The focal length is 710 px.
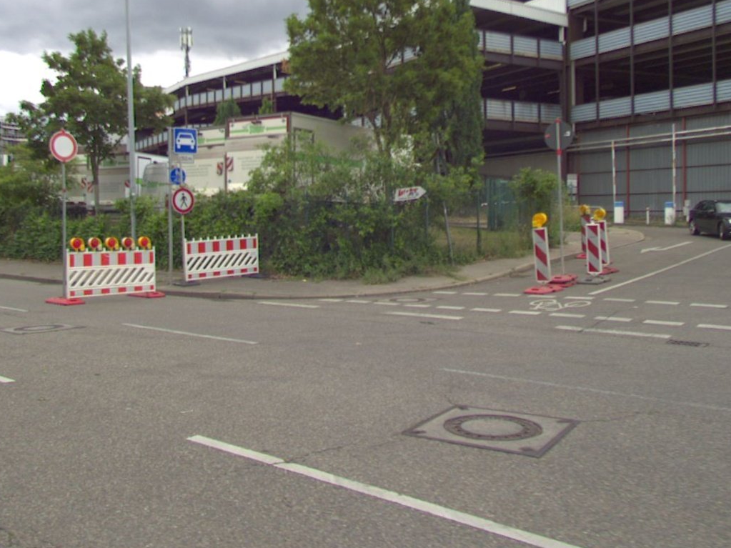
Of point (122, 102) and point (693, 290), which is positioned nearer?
point (693, 290)

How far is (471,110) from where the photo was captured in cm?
3827

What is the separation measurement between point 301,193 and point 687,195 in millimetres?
31039

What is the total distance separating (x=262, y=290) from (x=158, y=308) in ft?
9.55

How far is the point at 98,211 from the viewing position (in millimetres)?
25704

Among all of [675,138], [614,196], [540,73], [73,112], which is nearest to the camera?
[73,112]

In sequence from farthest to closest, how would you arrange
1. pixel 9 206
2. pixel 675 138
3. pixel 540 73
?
pixel 540 73 → pixel 675 138 → pixel 9 206

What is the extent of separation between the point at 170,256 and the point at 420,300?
31.5 ft

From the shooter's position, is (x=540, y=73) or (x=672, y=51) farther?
(x=540, y=73)

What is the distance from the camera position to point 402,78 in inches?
743

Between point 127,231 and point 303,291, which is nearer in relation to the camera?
point 303,291

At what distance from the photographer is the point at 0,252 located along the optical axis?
28.5 meters

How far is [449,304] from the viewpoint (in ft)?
41.3

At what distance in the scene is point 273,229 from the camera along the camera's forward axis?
1860 centimetres

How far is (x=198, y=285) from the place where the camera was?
52.8ft

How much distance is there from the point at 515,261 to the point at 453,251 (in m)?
1.72

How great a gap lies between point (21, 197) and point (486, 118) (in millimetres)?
24142

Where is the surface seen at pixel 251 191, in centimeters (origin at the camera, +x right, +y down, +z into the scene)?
(-300, -209, 1835)

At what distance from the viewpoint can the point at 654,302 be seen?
1232 centimetres

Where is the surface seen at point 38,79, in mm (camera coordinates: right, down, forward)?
(-11806, -6791, 24355)

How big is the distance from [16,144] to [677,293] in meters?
26.3

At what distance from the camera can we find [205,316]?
1124 centimetres

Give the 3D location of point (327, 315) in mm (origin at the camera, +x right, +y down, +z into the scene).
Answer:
(-630, 635, 11478)
